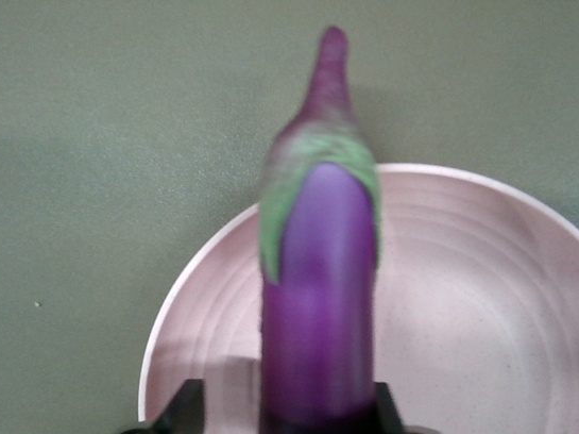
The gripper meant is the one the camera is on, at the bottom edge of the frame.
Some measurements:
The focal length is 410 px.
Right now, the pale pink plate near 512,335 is 4 in from the gripper tips.
